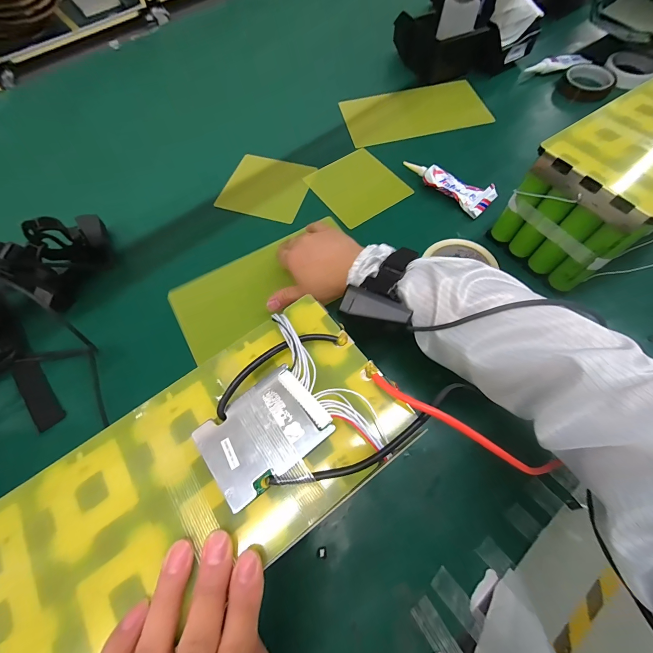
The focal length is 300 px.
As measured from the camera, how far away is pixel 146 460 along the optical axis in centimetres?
21.0

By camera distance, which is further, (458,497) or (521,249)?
(521,249)

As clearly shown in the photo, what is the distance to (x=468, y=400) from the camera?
14.22 inches

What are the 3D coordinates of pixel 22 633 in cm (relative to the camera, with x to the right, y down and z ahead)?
(-17.6, 17.8, 17.4)

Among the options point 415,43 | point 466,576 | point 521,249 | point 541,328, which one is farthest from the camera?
point 415,43

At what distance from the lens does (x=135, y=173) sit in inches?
26.04

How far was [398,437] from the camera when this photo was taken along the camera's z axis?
0.206 meters

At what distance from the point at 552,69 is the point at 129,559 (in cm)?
96.3

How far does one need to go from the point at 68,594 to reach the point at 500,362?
33.6cm

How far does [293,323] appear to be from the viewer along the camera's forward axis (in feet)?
0.818

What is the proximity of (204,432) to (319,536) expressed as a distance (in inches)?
7.56

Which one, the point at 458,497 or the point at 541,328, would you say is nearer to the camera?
the point at 541,328

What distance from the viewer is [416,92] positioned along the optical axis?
573 mm

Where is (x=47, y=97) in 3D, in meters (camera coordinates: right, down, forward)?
(-0.627, -0.515, 0.673)

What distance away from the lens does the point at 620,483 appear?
0.629 feet

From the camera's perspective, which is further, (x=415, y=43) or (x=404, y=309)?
(x=415, y=43)

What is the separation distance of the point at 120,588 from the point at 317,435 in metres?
0.147

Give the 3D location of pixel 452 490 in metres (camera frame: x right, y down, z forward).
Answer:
(0.135, 0.177, 0.322)

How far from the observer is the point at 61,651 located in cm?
17.0

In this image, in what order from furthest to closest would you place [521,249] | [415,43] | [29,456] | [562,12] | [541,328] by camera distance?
[562,12]
[415,43]
[521,249]
[29,456]
[541,328]

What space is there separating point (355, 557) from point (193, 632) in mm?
189

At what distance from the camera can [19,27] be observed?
168.5cm

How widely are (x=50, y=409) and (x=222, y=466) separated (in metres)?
0.336
